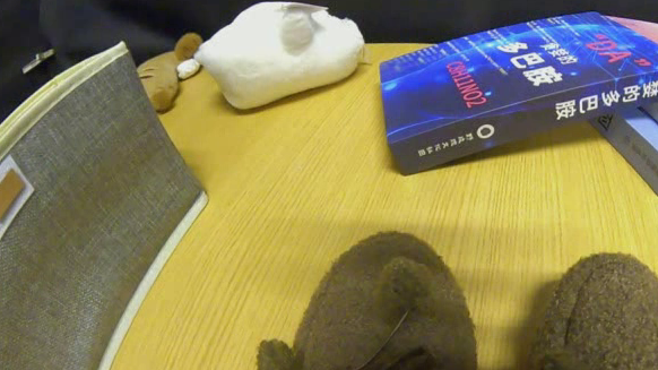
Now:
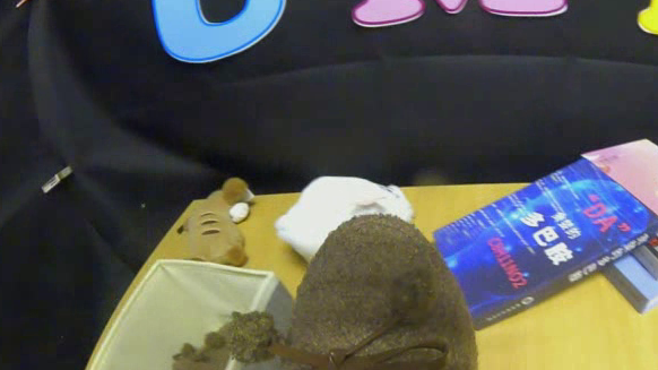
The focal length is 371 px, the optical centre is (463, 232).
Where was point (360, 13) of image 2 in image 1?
out of view
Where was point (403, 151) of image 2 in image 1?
[383, 6]
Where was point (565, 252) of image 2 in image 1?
[553, 75]
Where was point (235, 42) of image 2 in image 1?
out of view
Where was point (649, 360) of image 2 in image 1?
out of view
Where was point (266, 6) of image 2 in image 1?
out of view
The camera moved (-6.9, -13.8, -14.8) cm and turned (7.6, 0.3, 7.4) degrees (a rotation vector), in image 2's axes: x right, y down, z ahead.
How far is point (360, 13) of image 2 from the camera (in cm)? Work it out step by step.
In image 1: out of view, so can't triangulate
Depth by eye ~ 48.1 cm
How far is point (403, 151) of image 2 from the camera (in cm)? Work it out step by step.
In image 1: (383, 6)
Lens distortion: too large to triangulate
Depth by eye ~ 69.6 cm
